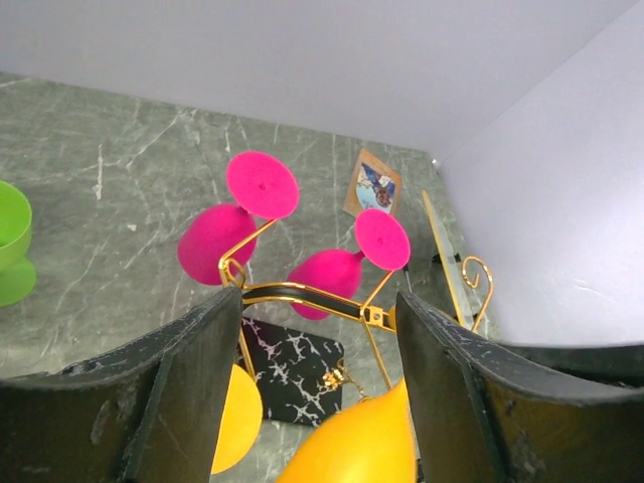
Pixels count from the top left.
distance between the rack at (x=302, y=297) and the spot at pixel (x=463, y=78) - 71.9 centimeters.
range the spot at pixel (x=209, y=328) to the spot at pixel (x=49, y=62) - 71.9 centimeters.
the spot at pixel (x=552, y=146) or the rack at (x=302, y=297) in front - The rack at (x=302, y=297).
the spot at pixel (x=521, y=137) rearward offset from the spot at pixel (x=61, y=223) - 38.0 centimeters.
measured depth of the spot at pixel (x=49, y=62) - 61.9 centimeters.
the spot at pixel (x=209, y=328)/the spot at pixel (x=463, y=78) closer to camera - The spot at pixel (x=209, y=328).
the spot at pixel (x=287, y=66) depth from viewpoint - 73.3 centimeters.
